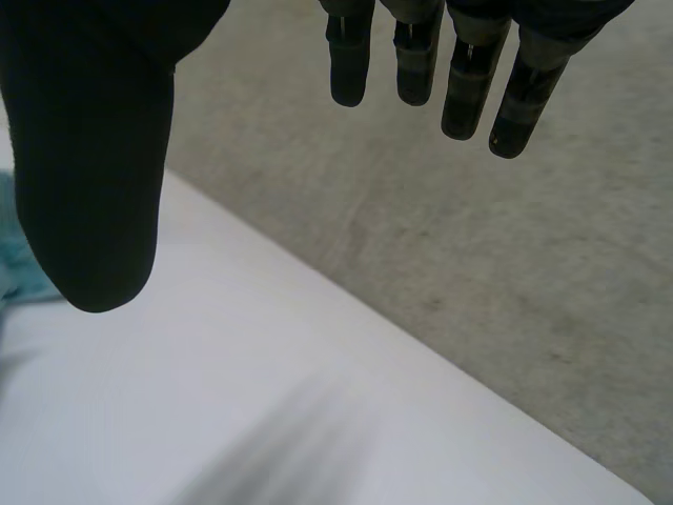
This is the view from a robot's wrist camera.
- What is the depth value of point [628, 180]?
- 58.3 centimeters
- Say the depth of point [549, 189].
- 62.4 centimeters
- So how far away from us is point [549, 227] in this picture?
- 63.1 centimeters
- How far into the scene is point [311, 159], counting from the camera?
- 77.5 centimeters
